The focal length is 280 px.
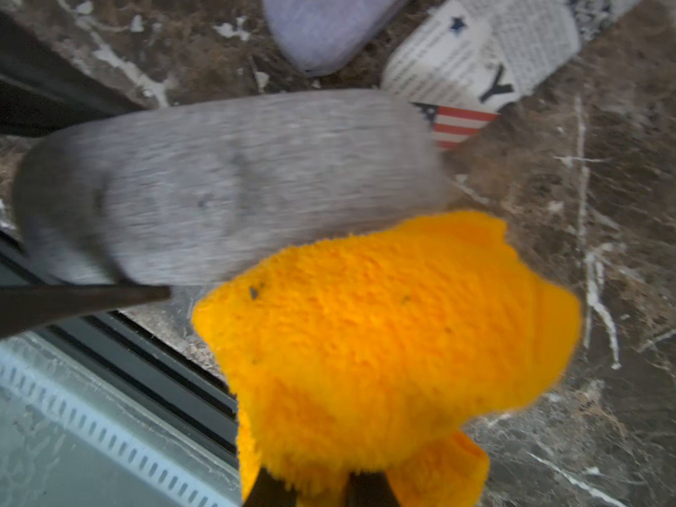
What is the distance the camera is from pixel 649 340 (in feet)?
0.68

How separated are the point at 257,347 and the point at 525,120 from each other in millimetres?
203

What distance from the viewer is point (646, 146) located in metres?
0.18

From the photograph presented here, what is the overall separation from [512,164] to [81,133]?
0.22 meters

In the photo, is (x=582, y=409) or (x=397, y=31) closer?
(x=397, y=31)

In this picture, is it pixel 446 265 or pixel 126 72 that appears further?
pixel 126 72

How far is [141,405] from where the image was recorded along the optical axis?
24.5cm

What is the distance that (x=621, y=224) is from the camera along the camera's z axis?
192 mm

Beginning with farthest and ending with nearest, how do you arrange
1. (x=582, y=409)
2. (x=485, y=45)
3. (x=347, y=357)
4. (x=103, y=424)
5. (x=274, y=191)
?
(x=103, y=424)
(x=582, y=409)
(x=485, y=45)
(x=274, y=191)
(x=347, y=357)

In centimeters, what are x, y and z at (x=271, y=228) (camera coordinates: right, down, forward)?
(-2.1, -0.7, 8.9)

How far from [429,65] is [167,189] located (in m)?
0.14

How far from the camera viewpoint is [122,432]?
0.819 feet

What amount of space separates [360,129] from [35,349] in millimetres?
334

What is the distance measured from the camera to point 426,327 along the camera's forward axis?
0.06 metres

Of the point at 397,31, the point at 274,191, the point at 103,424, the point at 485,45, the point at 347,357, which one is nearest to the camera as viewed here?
the point at 347,357

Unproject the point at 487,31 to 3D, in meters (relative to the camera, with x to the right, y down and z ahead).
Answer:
(0.072, -0.101, 0.142)

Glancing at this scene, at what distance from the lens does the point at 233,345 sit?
66mm

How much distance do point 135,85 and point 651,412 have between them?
425 mm

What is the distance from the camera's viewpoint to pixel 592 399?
21.8 centimetres

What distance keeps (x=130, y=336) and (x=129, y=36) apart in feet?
0.70

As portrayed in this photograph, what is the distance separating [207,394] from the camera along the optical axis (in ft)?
0.78

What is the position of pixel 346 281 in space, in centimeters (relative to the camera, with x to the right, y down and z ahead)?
(0.2, 0.6, 6.5)

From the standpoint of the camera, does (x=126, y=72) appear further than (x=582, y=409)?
No
